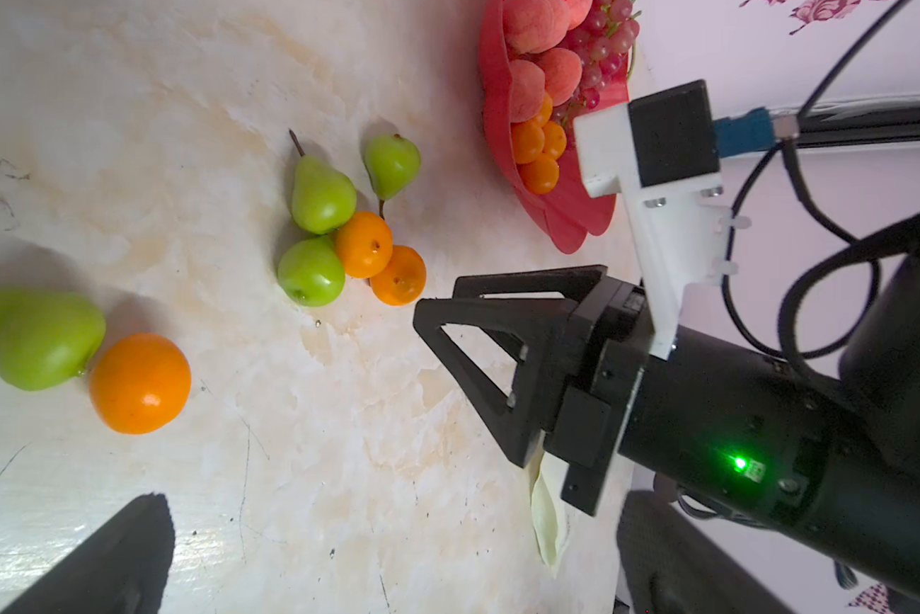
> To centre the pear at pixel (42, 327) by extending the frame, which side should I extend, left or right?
left
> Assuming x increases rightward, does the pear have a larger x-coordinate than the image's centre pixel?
no
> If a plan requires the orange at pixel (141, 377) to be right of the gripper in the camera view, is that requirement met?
no
